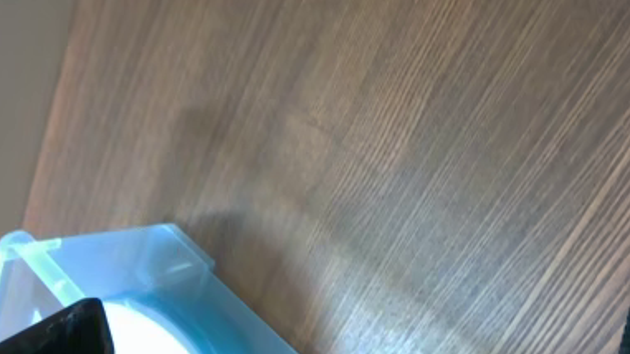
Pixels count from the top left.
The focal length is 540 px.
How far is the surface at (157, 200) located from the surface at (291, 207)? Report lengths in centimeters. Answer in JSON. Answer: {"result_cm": 15.6}
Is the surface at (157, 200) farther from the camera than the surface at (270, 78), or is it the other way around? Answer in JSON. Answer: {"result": "surface at (157, 200)"}
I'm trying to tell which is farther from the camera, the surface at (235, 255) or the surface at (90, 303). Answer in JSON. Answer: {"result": "surface at (235, 255)"}
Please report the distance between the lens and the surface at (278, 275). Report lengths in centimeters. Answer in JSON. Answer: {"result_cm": 45.0}
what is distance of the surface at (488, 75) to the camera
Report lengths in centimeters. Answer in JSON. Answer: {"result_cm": 32.4}
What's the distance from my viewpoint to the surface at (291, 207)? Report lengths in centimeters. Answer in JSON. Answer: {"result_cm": 43.2}
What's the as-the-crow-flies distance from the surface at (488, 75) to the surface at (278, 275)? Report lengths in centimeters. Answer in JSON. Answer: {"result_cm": 23.4}
